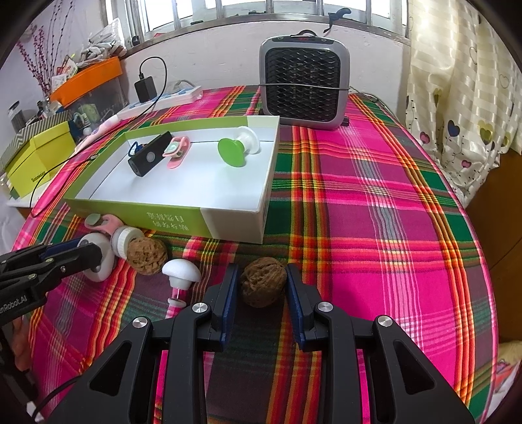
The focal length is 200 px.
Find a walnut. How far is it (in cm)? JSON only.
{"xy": [263, 279], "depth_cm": 10.1}
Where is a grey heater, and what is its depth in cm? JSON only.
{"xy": [303, 68], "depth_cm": 18.5}
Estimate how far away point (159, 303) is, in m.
0.118
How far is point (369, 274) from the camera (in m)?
0.121
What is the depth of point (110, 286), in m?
0.125
